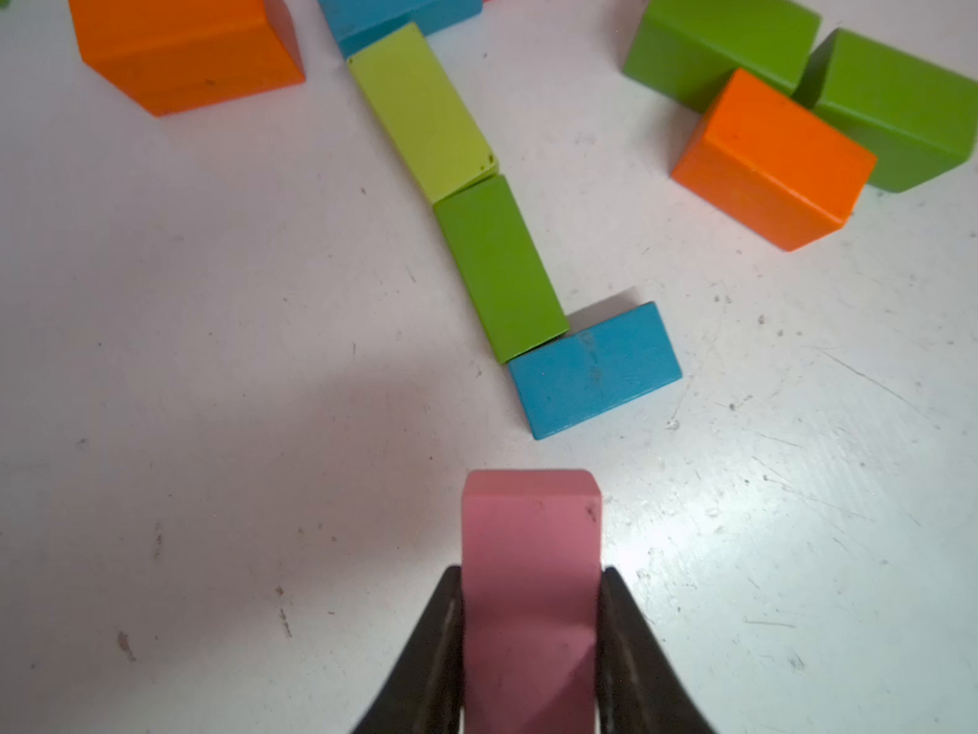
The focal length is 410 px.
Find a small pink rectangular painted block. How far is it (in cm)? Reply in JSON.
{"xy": [531, 526], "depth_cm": 8.4}
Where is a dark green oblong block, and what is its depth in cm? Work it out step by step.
Pixel: (500, 270)
Opposite edges: (466, 188), (535, 347)
Apparent size = sqrt((535 - 466)**2 + (347 - 188)**2) = 173 px
True size ~ 6.0 cm
Distance = focal length * true size / apparent size = 410 * 6.0 / 173 = 14.2 cm
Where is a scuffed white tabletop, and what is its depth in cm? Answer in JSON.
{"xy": [157, 379], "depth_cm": 15.5}
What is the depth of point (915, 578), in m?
0.169
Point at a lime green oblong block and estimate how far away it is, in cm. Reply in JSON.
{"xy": [423, 112], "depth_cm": 15.2}
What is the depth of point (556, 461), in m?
0.163
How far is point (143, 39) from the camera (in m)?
0.133
